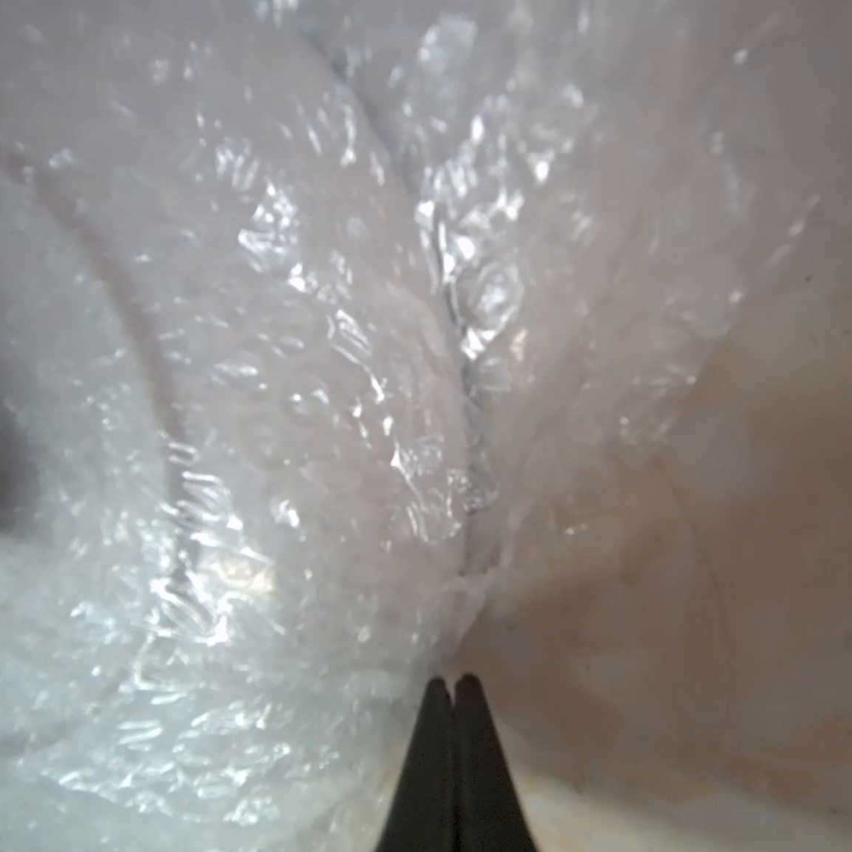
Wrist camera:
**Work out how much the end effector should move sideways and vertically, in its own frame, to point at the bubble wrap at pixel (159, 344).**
left: 4.8 centimeters, up: 6.3 centimeters

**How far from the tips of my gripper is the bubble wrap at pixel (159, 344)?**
8.2 centimeters

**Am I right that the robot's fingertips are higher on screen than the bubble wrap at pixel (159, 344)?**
no

